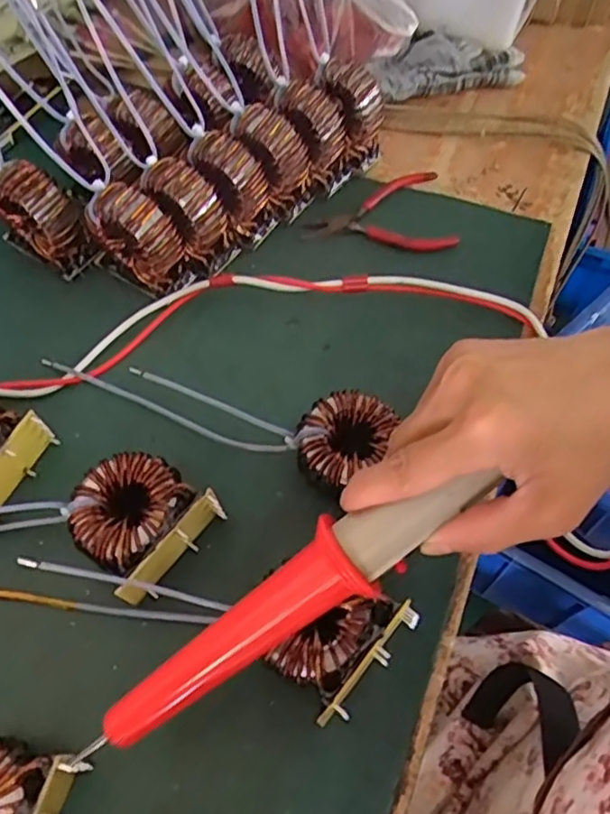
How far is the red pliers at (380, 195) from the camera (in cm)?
52.8
